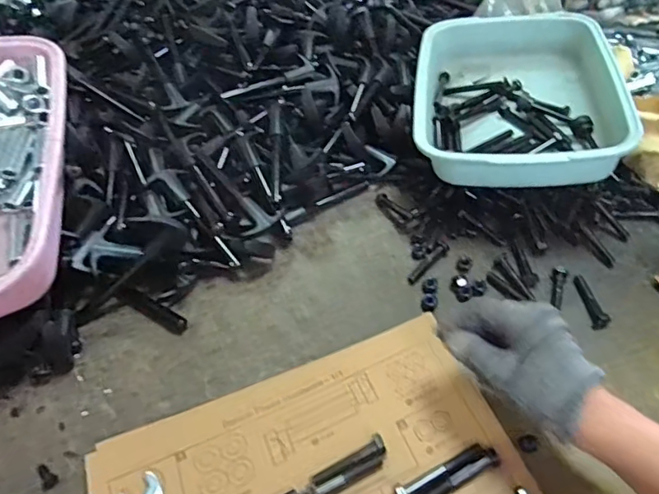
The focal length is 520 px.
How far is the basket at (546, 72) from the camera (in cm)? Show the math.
Edges: (412, 125), (643, 125)
Physical size ≈ 28.6 cm
Size in pixels = 643 - 412 = 231 px
Distance = focal length × physical size / size in pixels = 520 × 28.6 / 231 = 64.4 cm
